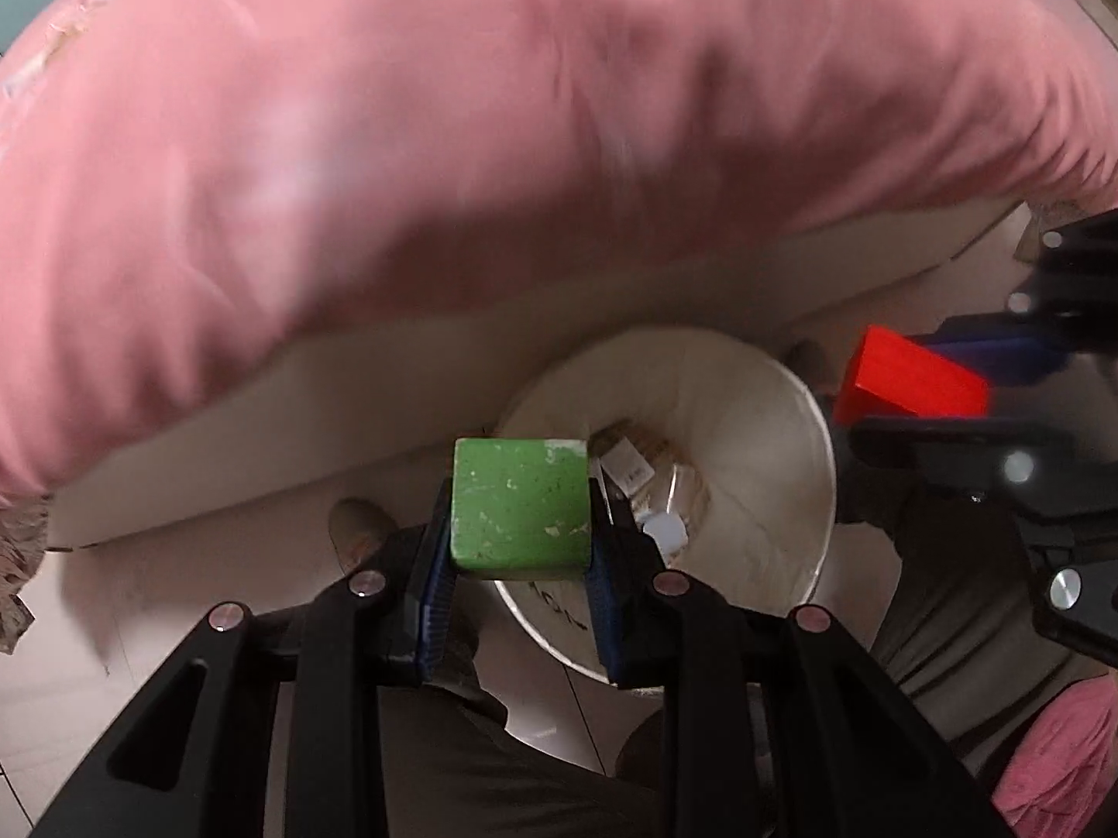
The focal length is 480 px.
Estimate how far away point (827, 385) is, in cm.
52.3
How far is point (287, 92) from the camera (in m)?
0.06
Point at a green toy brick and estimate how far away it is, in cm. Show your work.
Location: (521, 514)
Edges: (519, 579), (522, 440)
Span in the image = √((522 - 519)² + (579 - 440)²) = 139 px
Physical span ≈ 3.0 cm
Depth = focal length · physical span / span in the image = 480 · 3.0 / 139 = 10.4 cm
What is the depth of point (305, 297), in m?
0.08
